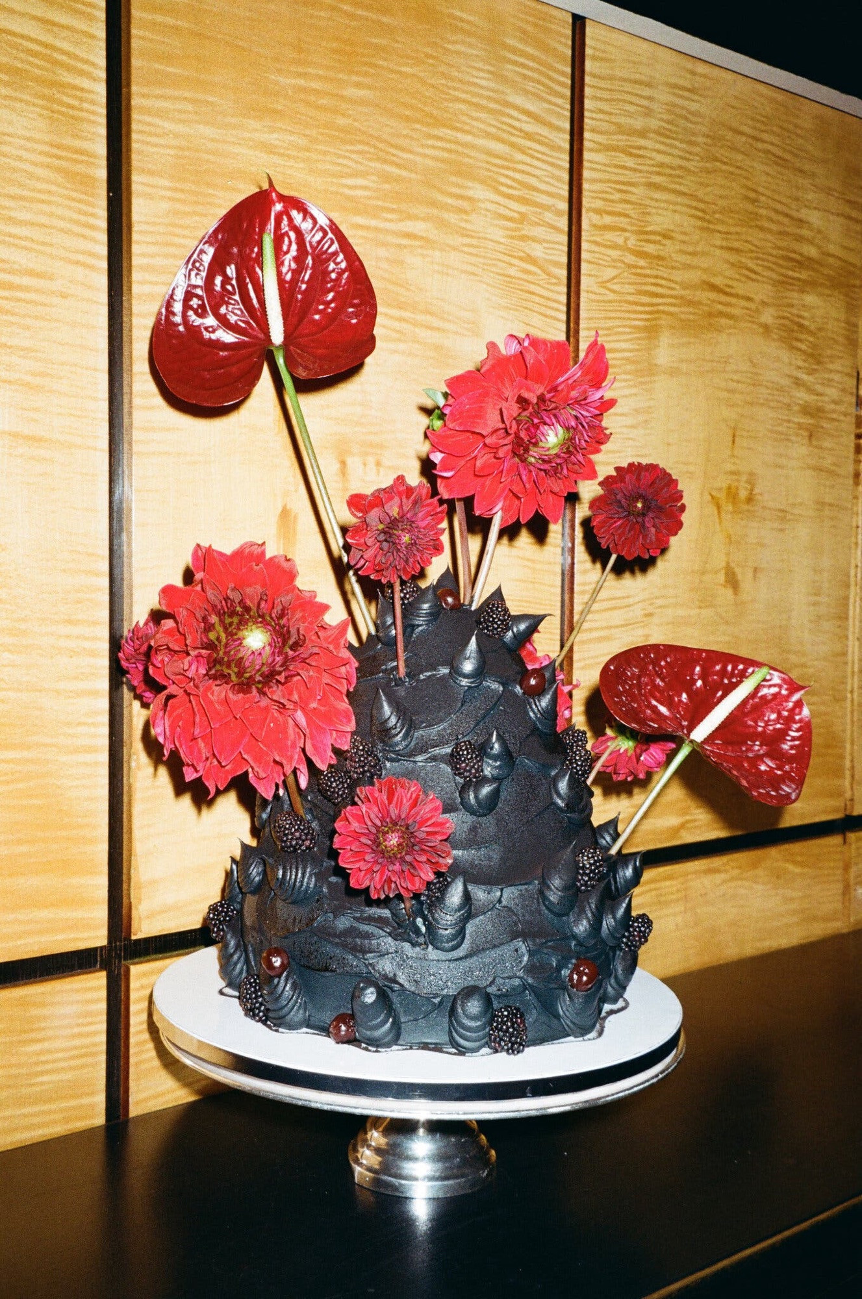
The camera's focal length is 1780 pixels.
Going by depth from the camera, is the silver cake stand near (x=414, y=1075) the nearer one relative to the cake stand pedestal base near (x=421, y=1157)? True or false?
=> True.
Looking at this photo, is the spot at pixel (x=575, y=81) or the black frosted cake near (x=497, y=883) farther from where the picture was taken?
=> The spot at pixel (x=575, y=81) is the farther one.
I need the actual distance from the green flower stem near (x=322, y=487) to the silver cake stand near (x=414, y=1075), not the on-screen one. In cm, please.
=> Approximately 39.6cm.
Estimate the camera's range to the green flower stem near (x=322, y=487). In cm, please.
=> Estimated at 117.0cm.
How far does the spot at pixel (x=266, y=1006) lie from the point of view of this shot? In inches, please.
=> The spot at pixel (x=266, y=1006) sits about 41.1in away.
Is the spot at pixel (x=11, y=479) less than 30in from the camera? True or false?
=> False.
